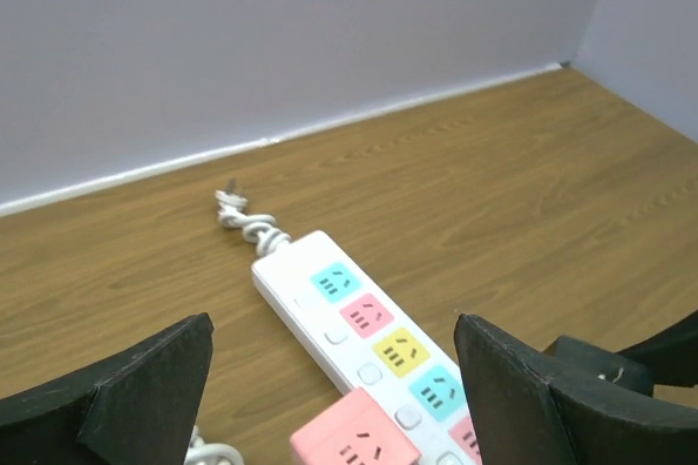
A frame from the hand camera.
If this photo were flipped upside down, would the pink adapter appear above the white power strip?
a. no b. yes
b
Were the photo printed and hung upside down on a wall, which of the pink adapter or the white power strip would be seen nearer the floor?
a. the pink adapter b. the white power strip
b
